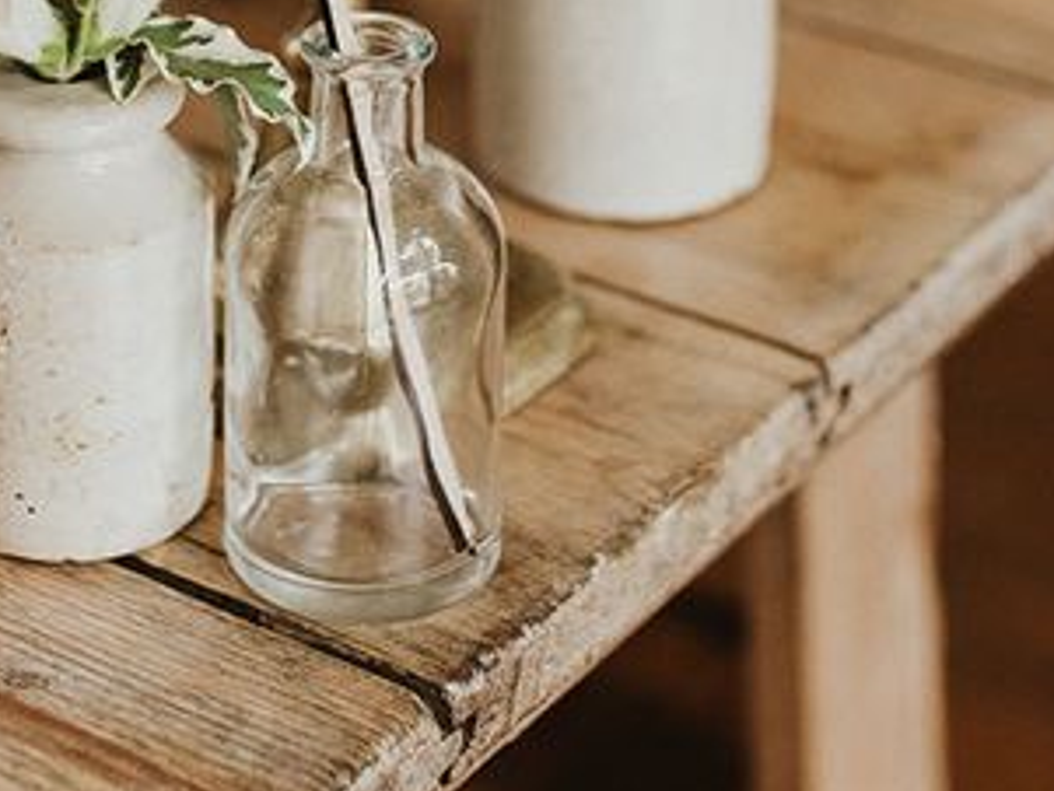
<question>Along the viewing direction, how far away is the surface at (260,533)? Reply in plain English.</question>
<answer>About 41.0 in.</answer>
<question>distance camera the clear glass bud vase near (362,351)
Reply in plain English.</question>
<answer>About 41.1 in.</answer>
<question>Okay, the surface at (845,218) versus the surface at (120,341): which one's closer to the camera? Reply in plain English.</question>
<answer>Looks like the surface at (120,341).</answer>
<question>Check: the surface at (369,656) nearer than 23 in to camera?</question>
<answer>no</answer>
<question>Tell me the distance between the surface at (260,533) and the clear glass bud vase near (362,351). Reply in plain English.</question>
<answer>It's about 1.7 in.</answer>
